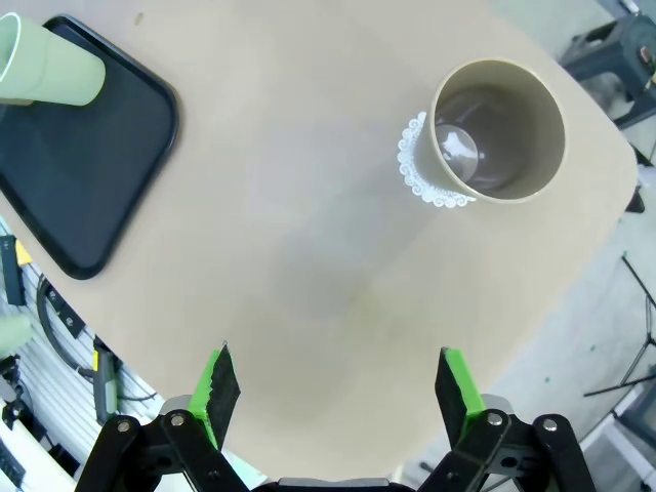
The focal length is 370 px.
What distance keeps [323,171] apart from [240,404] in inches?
10.94

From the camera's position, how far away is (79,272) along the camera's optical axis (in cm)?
38.5

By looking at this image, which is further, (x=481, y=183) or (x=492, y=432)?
(x=481, y=183)

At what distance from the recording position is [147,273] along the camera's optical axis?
38.7 centimetres

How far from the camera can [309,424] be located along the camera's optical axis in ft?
1.308

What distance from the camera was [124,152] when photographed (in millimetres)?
364

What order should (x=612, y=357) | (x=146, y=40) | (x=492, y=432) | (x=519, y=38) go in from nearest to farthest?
(x=492, y=432) → (x=519, y=38) → (x=146, y=40) → (x=612, y=357)

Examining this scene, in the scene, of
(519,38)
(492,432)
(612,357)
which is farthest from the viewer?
(612,357)

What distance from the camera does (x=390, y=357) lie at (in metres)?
0.376

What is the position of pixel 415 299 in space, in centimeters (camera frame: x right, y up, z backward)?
(8.2, -4.4, -36.4)

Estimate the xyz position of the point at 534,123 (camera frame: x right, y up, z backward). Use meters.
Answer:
(0.135, 0.089, -0.214)

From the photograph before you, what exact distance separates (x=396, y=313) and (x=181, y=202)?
0.251m

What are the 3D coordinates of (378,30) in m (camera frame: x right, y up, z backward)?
(0.045, 0.226, -0.325)

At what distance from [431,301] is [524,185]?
0.170 m

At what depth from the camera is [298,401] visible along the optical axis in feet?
1.294

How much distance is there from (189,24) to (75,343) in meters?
0.592

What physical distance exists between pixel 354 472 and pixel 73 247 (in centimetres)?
44.8

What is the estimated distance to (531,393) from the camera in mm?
1283

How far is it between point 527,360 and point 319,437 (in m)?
1.167

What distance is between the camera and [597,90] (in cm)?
99.5

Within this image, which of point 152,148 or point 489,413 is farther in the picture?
point 152,148

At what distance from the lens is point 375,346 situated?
1.231ft

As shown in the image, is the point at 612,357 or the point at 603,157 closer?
the point at 603,157
